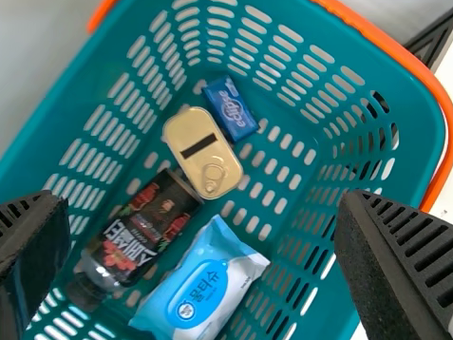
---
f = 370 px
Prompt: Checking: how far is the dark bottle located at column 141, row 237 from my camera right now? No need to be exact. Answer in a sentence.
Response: That's 371 mm.

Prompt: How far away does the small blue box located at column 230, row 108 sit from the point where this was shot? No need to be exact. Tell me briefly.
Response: Around 437 mm.

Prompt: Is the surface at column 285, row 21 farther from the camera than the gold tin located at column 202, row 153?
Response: Nope.

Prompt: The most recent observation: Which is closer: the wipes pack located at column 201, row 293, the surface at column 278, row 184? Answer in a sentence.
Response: The nearer one is the wipes pack located at column 201, row 293.

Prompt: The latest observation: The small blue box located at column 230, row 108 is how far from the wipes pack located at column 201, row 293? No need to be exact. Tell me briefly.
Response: Straight line: 209 mm.

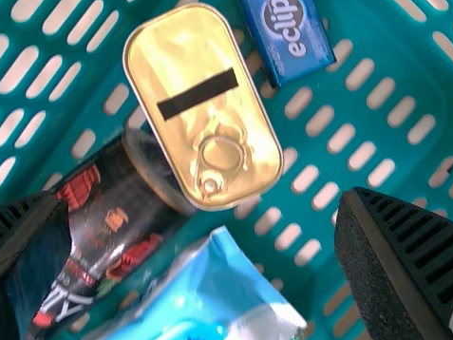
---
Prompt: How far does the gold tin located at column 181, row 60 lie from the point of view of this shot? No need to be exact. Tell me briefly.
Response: 183 mm, roughly.

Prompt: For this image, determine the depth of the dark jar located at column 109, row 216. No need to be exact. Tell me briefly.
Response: Estimated at 182 mm.

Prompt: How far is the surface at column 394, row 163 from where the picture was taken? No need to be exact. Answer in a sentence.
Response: It's roughly 240 mm from the lens.

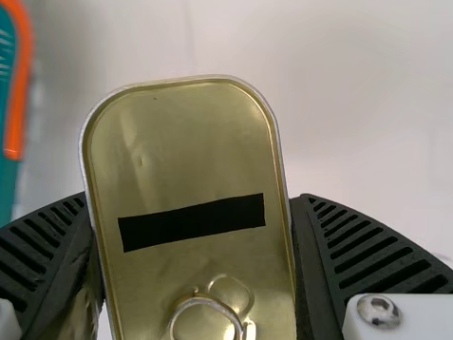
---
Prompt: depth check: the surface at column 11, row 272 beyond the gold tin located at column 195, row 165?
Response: Nope.

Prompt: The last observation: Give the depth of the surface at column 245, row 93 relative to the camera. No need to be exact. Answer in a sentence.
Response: It's 106 mm away.

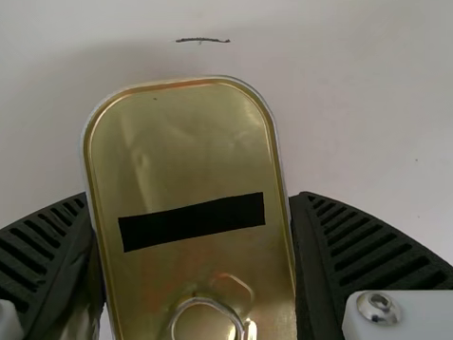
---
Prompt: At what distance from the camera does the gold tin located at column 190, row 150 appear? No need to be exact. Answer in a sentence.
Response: I'd say 105 mm.

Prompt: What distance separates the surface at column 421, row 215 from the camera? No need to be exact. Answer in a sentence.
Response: The depth is 169 mm.

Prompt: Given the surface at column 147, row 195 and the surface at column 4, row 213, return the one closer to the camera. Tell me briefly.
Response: Going with the surface at column 147, row 195.

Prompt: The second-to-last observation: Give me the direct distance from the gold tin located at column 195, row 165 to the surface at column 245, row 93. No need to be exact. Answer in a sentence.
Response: The distance is about 25 mm.

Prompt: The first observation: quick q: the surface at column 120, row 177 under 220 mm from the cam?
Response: Nope.

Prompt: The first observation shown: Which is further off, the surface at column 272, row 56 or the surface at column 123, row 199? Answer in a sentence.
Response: The surface at column 123, row 199 is the farther one.

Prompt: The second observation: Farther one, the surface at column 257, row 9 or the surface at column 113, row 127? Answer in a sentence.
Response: The surface at column 113, row 127 is more distant.

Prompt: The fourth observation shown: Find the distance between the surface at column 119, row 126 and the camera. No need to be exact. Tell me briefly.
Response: Approximately 102 mm.

